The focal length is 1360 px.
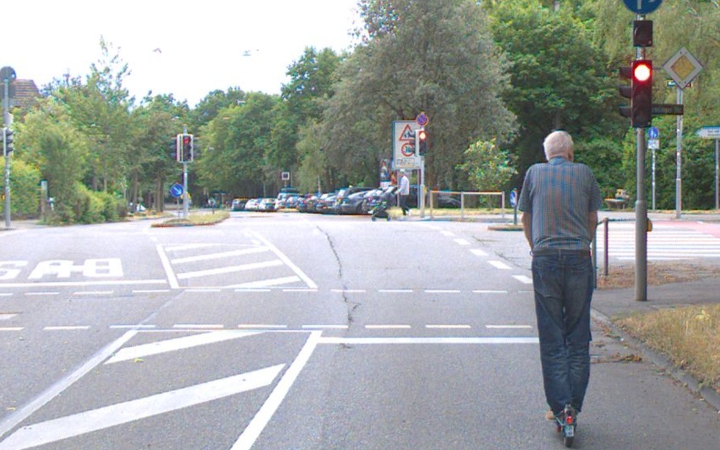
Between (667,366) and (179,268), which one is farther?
(179,268)

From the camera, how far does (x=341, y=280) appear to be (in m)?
22.2

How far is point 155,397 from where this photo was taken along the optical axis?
1037 cm

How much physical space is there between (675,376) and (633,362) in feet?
3.78

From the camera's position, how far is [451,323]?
1592 cm

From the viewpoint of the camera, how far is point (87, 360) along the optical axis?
1281 centimetres

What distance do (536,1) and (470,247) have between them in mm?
41681

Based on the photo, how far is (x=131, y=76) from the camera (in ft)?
229

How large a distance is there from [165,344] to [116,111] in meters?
56.7

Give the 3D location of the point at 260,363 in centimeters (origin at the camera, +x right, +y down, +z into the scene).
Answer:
(-87, 117, 1229)

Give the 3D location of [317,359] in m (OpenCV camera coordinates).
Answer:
(-0.39, 1.17, 12.69)

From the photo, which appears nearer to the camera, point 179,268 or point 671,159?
point 179,268

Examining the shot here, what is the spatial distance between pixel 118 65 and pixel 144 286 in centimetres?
4959

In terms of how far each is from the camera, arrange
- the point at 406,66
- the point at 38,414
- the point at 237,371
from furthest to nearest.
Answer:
1. the point at 406,66
2. the point at 237,371
3. the point at 38,414

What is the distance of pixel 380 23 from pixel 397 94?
3.04 m

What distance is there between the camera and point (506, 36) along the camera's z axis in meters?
67.4

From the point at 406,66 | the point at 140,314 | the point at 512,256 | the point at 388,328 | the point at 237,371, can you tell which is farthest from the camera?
the point at 406,66

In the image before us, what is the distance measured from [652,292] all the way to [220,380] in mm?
9697

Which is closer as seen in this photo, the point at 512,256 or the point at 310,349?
the point at 310,349

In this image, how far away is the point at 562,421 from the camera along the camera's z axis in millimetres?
8561

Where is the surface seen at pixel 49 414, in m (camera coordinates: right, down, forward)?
(-2.13, 1.25, 9.77)

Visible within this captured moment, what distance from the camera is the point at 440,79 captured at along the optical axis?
59.7 metres

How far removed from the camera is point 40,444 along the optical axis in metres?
8.56
